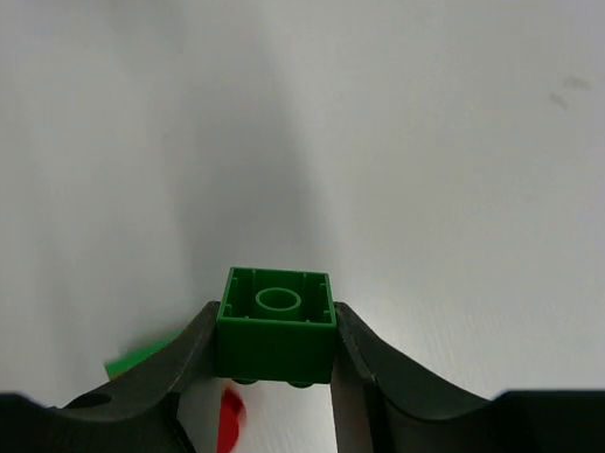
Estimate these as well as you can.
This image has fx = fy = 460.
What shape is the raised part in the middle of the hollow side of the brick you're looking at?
A round, hollow tube
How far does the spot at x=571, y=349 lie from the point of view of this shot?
About 11.4 inches
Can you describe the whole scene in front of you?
My two dark gripper fingers are closed around a green toy brick, with its hollow underside facing the camera. Below is a plain whitish-grey surface with soft shadows and a couple of faint marks. Near the left finger, a red object and another green piece are partly hidden from view.
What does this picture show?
A black gripper is holding a green toy building brick above a pale, smooth surface, with part of a red object and another green object visible behind it.
